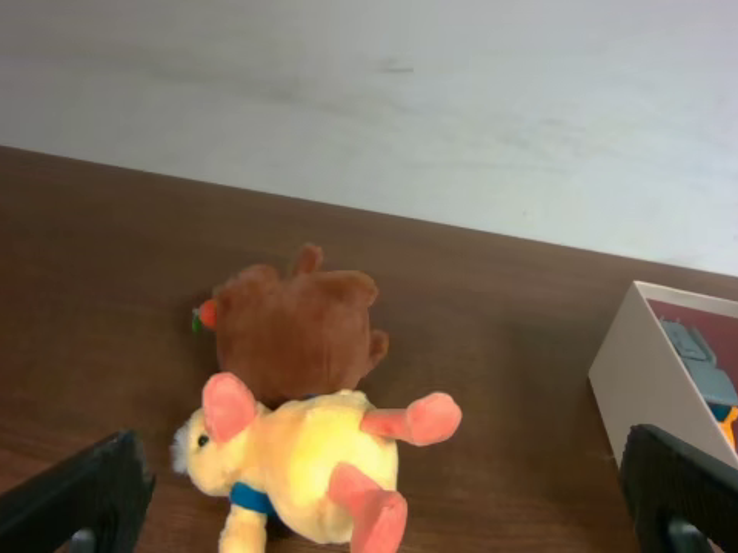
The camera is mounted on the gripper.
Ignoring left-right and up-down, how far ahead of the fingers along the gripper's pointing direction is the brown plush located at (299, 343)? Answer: Around 6.8 inches.
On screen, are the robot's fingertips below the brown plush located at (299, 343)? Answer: Yes.
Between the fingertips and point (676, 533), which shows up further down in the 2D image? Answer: Point (676, 533).
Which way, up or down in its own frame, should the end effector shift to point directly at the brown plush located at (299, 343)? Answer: Down.
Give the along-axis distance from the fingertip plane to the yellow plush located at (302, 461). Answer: Around 3.5 inches.
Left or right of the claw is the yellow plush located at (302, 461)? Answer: Left.
